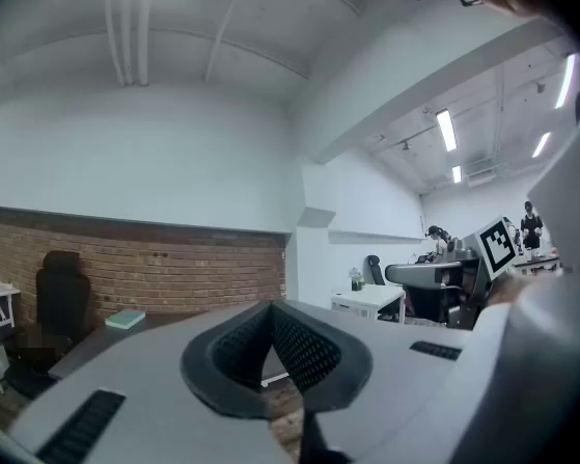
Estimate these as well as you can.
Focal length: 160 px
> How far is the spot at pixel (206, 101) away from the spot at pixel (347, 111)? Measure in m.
Approx. 1.326 metres
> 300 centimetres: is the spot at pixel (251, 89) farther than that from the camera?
No
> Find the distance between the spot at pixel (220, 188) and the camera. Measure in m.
Approx. 1.122 metres
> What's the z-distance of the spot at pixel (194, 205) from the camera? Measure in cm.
Approx. 99.6 centimetres
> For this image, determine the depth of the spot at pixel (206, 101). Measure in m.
Approx. 1.118 metres
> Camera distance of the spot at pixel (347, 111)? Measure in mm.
Approx. 1098 millimetres
